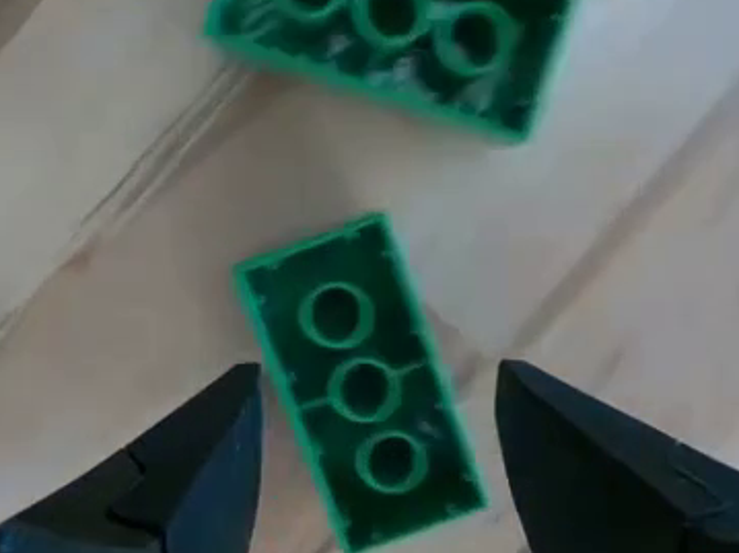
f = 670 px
[request] Is 9.6 mm more than the distance from the fingertips to the green block @ column 355, row 366? Format: JSON
[reply] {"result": false}
